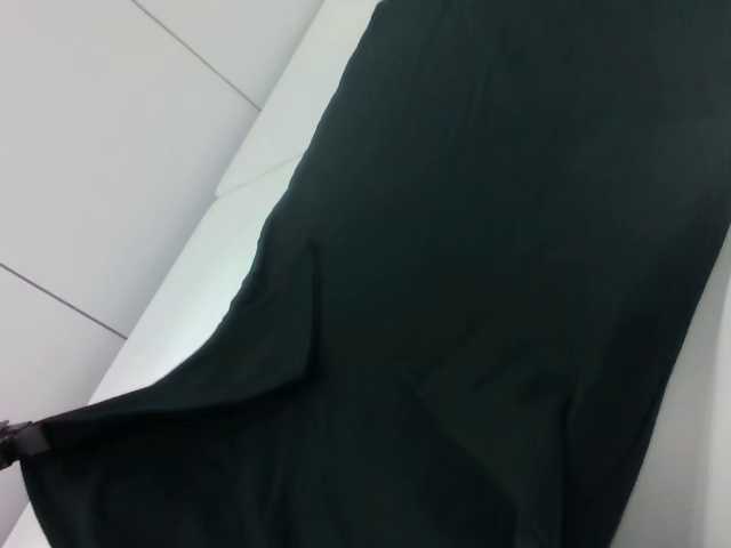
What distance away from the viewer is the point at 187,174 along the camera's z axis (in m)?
0.966

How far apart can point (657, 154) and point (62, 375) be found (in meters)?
0.758

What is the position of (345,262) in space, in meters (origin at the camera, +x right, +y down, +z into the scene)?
(-0.019, -0.011, 0.502)

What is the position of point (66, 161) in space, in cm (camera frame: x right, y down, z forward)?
(-37.9, -14.4, 86.8)

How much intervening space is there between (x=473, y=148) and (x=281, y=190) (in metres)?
0.314

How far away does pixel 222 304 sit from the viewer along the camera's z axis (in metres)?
0.660

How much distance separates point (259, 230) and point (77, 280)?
11.95 inches

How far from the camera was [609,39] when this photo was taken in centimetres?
42.1

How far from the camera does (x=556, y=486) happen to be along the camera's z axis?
0.266m

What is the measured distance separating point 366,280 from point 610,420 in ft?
0.719

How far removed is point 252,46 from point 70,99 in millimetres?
289

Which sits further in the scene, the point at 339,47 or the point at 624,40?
the point at 339,47

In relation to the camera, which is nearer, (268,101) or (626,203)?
(626,203)

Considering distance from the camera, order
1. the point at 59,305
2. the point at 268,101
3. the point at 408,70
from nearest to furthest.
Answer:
the point at 408,70, the point at 59,305, the point at 268,101

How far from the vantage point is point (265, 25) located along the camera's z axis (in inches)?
41.64

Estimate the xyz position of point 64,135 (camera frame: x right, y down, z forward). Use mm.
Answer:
(-382, -177, 869)

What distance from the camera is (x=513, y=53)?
0.504 m

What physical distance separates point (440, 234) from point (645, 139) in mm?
133

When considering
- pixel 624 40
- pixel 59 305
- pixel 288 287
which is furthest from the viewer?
pixel 59 305

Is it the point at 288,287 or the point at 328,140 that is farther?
the point at 328,140

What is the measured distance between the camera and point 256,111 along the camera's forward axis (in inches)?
40.86

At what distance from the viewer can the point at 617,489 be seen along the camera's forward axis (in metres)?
0.264

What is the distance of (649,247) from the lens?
11.83 inches
